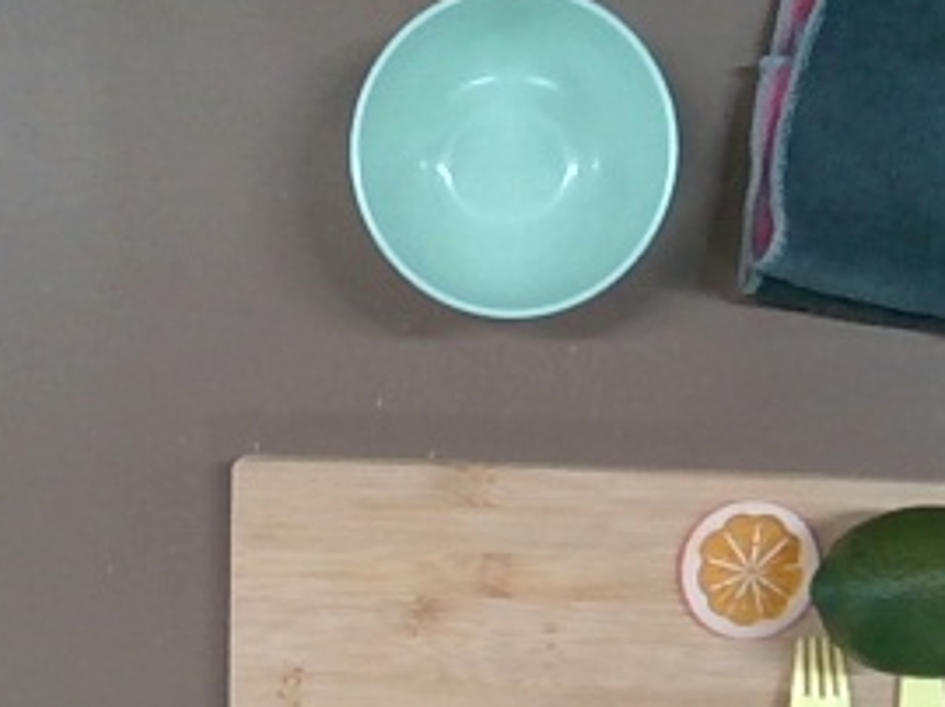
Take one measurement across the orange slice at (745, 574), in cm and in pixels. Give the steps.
Real size: about 5.6 cm
Edge pixels: (731, 633), (764, 501)
Size in pixels = sqrt((764 - 731)^2 + (633 - 501)^2) = 136 px
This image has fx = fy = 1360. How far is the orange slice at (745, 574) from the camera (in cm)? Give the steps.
Distance = focal length * real size / size in pixels = 1360 * 5.6 / 136 = 56.0 cm
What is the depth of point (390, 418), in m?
0.57
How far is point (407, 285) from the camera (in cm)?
55.9
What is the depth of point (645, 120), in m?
0.50
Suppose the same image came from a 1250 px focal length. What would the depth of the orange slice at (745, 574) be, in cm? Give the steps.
Distance = focal length * real size / size in pixels = 1250 * 5.6 / 136 = 51.5 cm
